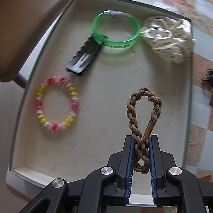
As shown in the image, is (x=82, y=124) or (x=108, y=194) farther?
(x=82, y=124)

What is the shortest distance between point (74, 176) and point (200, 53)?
11.36 inches

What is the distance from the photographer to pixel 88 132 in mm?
206

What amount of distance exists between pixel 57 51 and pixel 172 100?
191 millimetres

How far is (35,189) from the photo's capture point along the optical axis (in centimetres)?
19.0

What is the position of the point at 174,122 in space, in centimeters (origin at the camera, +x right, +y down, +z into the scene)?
(9.5, 2.3, 21.1)

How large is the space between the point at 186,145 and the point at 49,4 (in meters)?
0.535

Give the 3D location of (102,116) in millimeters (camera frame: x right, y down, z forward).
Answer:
(-5, 13, 211)

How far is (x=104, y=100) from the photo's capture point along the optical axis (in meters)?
0.216

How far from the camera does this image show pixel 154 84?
223 millimetres

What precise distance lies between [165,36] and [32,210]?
23.9 cm

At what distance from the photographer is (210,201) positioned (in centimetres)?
5.7

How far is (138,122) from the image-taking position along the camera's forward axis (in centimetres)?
21.0

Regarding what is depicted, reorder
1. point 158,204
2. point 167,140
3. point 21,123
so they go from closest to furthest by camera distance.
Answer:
1. point 158,204
2. point 21,123
3. point 167,140

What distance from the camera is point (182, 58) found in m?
0.197

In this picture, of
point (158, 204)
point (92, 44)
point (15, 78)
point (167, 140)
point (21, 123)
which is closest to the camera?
point (158, 204)

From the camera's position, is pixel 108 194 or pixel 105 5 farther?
pixel 105 5

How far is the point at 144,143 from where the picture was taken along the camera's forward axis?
11.8cm

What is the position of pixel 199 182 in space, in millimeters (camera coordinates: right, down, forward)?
(47, 42, 69)

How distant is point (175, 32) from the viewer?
209mm

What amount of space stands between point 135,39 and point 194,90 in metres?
0.124

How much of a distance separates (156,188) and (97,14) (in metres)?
0.275
